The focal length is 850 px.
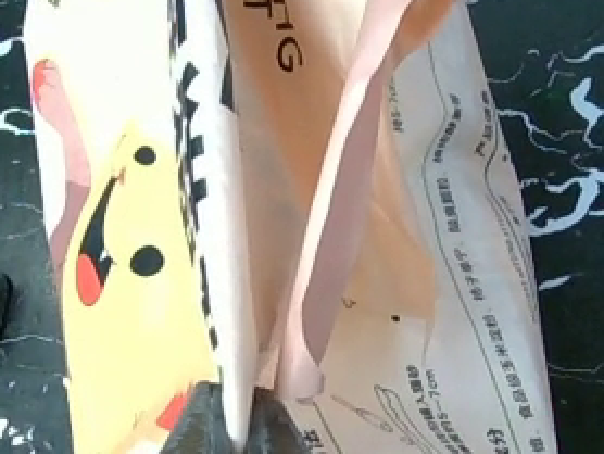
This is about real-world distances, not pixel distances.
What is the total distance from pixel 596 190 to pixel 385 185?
0.134 metres

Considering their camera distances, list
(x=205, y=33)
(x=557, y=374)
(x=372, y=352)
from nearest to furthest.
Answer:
(x=205, y=33)
(x=372, y=352)
(x=557, y=374)

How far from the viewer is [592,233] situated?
0.279 m

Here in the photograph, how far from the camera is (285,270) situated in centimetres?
13.7

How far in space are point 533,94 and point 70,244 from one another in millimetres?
165

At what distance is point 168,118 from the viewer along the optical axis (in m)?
0.189

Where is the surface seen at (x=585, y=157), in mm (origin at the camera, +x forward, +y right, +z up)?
(287, 93, 22)

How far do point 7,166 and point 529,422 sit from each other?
23.9 cm

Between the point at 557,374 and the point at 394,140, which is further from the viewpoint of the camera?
the point at 557,374

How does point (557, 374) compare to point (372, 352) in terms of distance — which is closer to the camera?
point (372, 352)

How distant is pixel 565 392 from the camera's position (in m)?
0.266

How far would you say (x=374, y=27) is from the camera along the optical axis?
5.30 inches

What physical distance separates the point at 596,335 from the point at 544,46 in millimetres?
101

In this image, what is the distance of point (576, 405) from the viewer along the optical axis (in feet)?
0.867

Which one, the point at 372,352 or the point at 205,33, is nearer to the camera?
the point at 205,33

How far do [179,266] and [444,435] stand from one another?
65 millimetres

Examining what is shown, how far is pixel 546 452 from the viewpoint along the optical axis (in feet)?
0.597

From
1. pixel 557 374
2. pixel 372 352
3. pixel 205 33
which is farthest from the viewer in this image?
pixel 557 374

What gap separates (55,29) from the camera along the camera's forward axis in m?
0.216

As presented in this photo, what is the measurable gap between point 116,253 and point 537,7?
7.17 inches

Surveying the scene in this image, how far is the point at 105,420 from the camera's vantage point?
20.6 centimetres

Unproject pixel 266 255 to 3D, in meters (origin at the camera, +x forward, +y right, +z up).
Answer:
(0.134, -0.006, -0.005)

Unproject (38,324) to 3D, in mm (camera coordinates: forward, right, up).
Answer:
(316, -100, -37)
